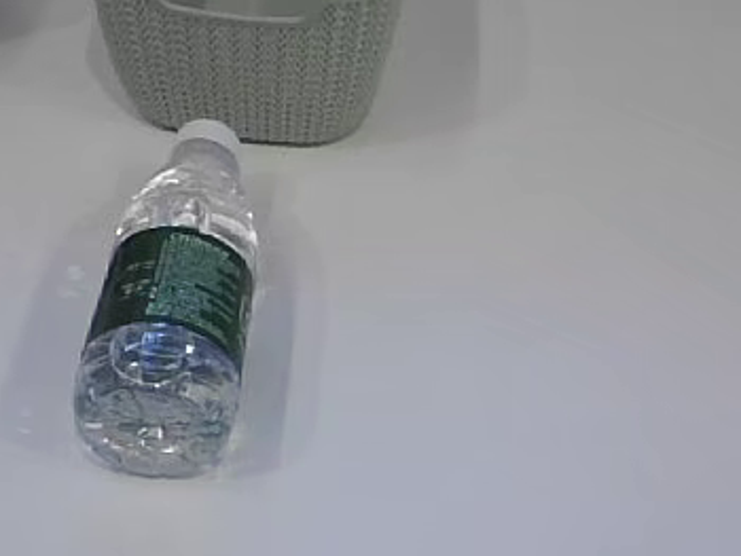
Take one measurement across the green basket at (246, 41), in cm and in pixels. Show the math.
Real size ≈ 13.5 cm
Edges: (109, 52), (388, 52)
Apparent size = 388 - 109 = 279 px
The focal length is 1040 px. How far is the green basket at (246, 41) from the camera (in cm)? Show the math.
Depth = focal length × real size / apparent size = 1040 × 13.5 / 279 = 50.3 cm
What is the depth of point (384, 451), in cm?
41.7
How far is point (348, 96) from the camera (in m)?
0.513
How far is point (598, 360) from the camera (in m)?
0.455
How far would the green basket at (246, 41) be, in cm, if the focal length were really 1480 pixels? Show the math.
Depth = focal length × real size / apparent size = 1480 × 13.5 / 279 = 71.6 cm
